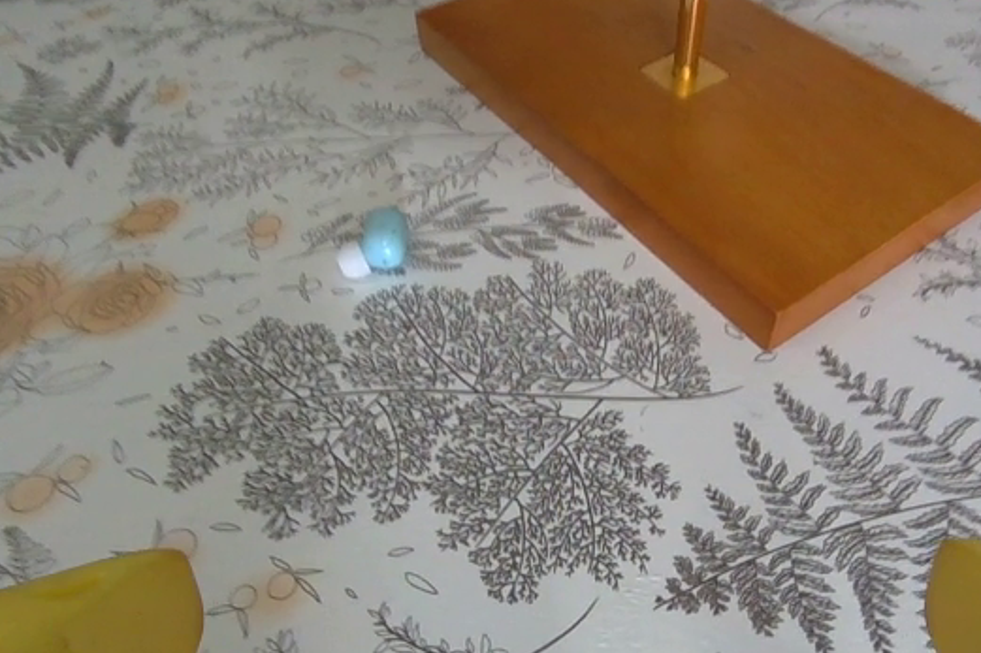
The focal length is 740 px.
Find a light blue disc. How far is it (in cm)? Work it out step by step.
Location: (385, 228)
Edge pixels: (384, 207), (384, 270)
Apparent span = 270 - 207 = 63 px
True span: about 2.1 cm
Distance from the camera = focal length * true span / apparent span = 740 * 2.1 / 63 = 24.7 cm
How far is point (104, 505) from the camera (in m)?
0.189
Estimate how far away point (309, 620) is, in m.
0.169
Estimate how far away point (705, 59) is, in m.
0.286
